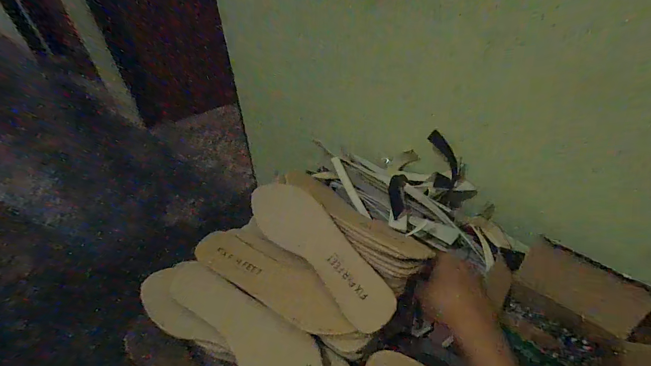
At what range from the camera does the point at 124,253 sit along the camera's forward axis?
0.181 metres

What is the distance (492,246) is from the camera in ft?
1.354

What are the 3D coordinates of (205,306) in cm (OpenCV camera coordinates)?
(-12.7, 13.2, 32.3)

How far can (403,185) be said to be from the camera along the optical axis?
44.3cm

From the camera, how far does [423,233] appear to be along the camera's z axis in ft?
1.384

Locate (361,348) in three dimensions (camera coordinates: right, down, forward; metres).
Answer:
(0.035, 0.162, 0.298)

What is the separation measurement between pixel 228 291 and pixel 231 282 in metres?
0.011

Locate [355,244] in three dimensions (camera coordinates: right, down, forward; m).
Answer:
(0.035, 0.070, 0.347)

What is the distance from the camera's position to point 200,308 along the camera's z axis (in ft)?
1.047

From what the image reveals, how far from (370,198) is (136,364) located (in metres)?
0.327

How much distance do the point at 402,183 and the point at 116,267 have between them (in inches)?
14.03

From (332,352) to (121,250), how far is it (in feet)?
0.710

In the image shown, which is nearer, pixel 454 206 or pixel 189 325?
pixel 189 325

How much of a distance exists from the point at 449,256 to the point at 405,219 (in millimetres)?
77

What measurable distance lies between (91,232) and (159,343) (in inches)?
5.64

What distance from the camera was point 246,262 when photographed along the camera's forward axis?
36.9 centimetres

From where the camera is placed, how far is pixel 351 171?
47.9 cm

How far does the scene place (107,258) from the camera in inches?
6.55

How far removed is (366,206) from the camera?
0.446 m
